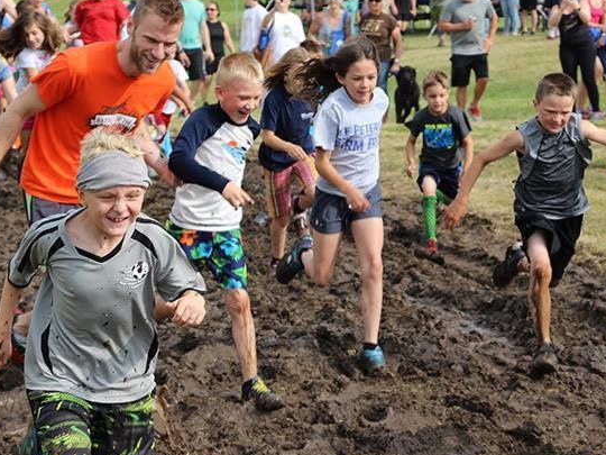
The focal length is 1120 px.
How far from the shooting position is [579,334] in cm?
822

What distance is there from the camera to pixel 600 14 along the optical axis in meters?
18.0

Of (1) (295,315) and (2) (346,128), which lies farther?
(1) (295,315)

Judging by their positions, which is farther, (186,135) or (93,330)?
(186,135)

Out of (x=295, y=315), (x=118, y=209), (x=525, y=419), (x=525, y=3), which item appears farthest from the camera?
(x=525, y=3)

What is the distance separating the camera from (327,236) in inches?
301

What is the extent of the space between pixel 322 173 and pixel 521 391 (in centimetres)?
187

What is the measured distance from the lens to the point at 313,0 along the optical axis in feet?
103

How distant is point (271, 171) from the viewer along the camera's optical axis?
32.2 feet

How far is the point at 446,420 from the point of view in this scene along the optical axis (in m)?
6.48

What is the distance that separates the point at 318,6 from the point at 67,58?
2721 cm

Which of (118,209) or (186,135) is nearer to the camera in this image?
(118,209)

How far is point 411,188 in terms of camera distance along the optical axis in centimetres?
1311

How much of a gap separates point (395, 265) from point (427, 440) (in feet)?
13.0

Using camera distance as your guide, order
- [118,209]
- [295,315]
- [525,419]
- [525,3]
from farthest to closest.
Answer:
[525,3] → [295,315] → [525,419] → [118,209]

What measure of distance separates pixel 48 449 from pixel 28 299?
4.98 m

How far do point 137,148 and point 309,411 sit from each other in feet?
7.98

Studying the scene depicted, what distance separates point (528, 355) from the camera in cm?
782

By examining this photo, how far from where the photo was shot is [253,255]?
1052 centimetres

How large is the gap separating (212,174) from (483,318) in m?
3.19

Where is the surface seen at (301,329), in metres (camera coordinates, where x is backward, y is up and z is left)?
(-8.25, -0.75, 0.01)

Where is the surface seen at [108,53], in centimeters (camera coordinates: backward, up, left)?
(-602, 94, 105)

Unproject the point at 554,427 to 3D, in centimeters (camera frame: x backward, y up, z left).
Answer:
(-644, -115, -145)
